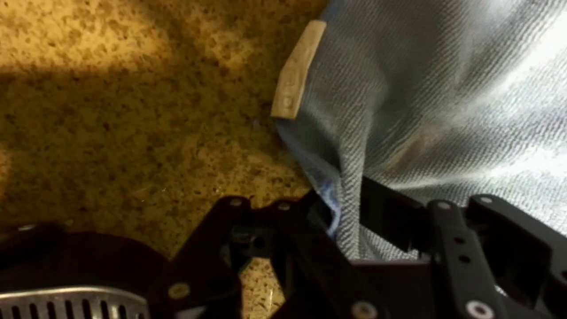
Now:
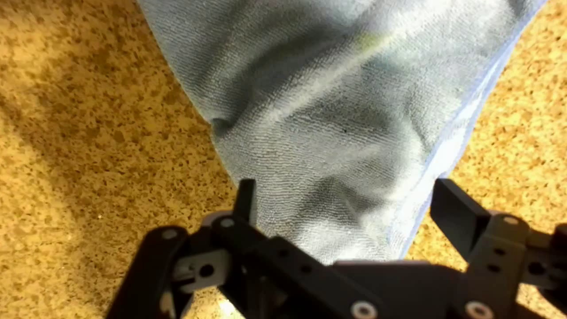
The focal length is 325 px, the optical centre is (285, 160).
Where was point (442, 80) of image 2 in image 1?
out of view
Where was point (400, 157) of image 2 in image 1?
out of view
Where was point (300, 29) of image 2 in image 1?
out of view
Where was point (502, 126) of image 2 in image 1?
out of view
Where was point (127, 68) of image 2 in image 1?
out of view
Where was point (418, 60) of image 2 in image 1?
out of view
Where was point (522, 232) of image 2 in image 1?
on the gripper
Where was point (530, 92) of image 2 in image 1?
out of view
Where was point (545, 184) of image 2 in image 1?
out of view
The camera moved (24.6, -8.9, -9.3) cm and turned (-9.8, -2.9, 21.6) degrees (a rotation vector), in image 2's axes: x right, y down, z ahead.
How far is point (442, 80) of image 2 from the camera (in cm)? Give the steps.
In image 1: out of view, so can't triangulate
Estimated depth: about 21.0 cm
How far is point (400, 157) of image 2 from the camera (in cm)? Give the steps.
In image 1: out of view, so can't triangulate
Estimated depth: about 21.9 cm
